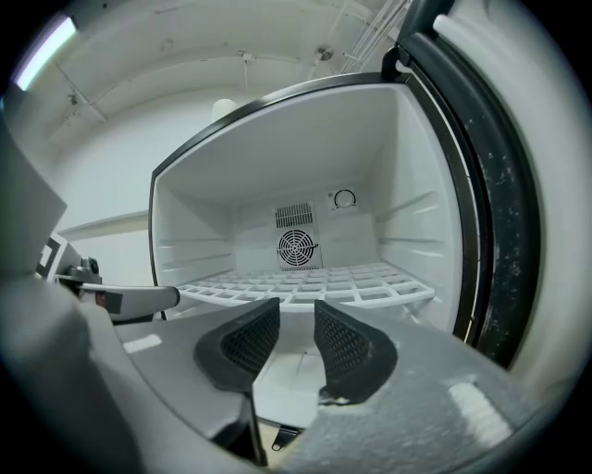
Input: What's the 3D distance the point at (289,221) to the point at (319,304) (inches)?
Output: 9.3 in
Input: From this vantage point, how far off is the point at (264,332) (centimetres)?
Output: 8.3 cm
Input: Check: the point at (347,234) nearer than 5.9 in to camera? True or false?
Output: false
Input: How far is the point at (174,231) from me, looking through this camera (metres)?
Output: 0.206 m
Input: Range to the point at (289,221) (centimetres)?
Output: 31.8 cm
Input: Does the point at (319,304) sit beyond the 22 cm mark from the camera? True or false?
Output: false
